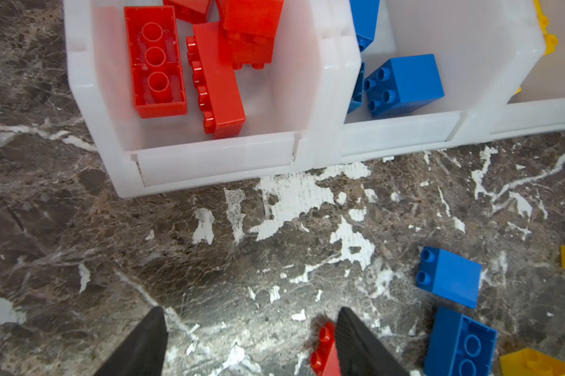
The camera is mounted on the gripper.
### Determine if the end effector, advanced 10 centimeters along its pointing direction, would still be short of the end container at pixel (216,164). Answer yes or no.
no

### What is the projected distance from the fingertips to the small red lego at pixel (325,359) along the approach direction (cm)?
It's 4.0 centimeters.

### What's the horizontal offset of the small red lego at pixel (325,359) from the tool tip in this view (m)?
0.052 meters to the right.

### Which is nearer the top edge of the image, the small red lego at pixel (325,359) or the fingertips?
The fingertips are closer to the top edge than the small red lego at pixel (325,359).

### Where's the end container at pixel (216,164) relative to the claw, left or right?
It's left for the end container at pixel (216,164).

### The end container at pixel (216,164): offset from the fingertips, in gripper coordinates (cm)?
Go 1.7 centimeters to the left, 2.5 centimeters up and 7.6 centimeters forward.

